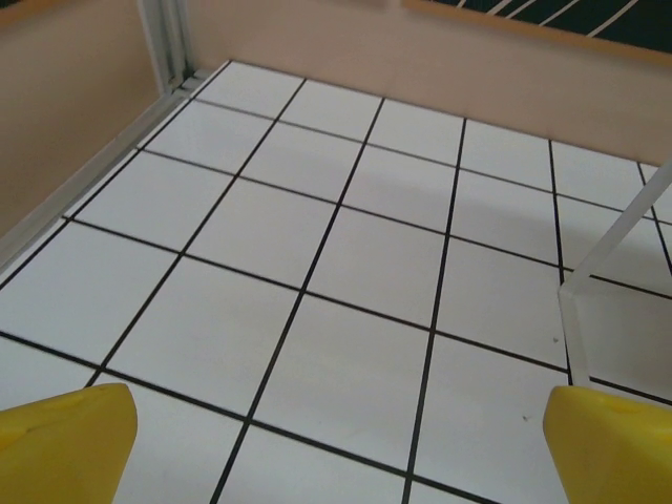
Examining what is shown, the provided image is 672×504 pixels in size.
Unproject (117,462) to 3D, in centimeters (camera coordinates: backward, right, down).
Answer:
(-8.8, -4.6, 4.5)

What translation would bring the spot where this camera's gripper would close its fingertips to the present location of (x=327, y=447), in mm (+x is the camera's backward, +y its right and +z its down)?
(-150, -5, 80)

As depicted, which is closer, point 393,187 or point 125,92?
point 393,187

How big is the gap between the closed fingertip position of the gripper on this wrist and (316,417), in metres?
0.173

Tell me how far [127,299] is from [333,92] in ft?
1.103

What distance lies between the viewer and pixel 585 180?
1.432ft

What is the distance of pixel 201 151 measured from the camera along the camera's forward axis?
403 millimetres

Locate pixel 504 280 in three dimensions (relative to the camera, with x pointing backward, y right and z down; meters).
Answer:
(-0.339, 0.139, 0.022)

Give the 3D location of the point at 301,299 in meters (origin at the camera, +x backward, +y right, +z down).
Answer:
(-0.307, -0.024, 0.033)

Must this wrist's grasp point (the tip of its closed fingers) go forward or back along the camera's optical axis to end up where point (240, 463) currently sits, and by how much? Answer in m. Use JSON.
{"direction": "forward", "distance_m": 0.140}

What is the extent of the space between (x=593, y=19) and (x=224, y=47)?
40.3cm

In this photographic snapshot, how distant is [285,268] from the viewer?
324mm

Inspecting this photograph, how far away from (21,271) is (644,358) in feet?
1.511

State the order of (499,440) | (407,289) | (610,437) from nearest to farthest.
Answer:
(610,437) < (499,440) < (407,289)

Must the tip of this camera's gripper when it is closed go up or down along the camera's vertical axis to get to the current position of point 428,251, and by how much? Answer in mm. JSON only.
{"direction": "up", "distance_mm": 37}

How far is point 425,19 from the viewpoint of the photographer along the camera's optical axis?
0.428m

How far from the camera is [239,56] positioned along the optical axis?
1.691ft

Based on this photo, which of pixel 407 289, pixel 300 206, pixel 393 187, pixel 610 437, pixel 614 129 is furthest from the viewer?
pixel 614 129

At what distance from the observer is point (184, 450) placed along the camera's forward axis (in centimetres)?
23.4

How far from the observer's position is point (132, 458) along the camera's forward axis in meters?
0.229

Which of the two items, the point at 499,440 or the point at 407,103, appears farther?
the point at 407,103

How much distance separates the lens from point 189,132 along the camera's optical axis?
0.421m

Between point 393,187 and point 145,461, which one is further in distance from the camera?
point 393,187

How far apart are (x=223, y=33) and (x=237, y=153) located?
19.7 centimetres

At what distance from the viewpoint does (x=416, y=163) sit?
1.394 ft

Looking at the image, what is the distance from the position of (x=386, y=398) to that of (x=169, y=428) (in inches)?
5.23

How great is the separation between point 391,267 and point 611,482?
0.264 metres
